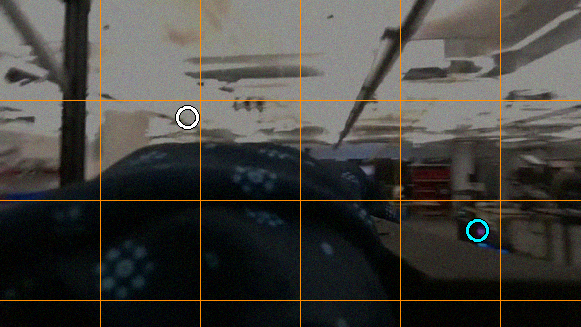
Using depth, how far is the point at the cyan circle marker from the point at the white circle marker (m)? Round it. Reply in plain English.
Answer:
The distance separating the point at the cyan circle marker and the point at the white circle marker is roughly 5.0 m.
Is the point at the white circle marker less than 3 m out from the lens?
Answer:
no
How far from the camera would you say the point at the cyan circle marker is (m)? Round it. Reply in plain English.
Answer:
From where the picture was taken, the point at the cyan circle marker is about 4.4 m away.
